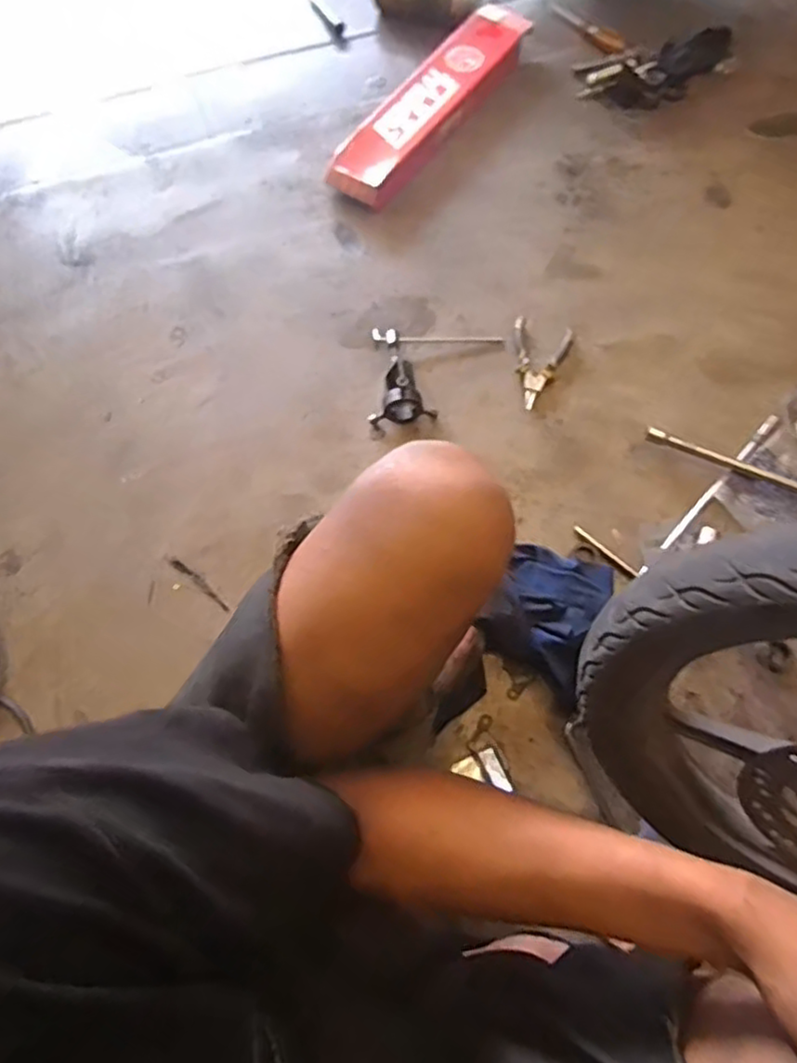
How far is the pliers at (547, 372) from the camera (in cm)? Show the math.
Edges: (525, 317), (525, 409)
Actual size across the view ~ 13.0 cm
Size in pixels = 409 - 317 = 92 px
Focal length ~ 680 px
Depth = focal length * actual size / size in pixels = 680 * 13.0 / 92 = 96.1 cm
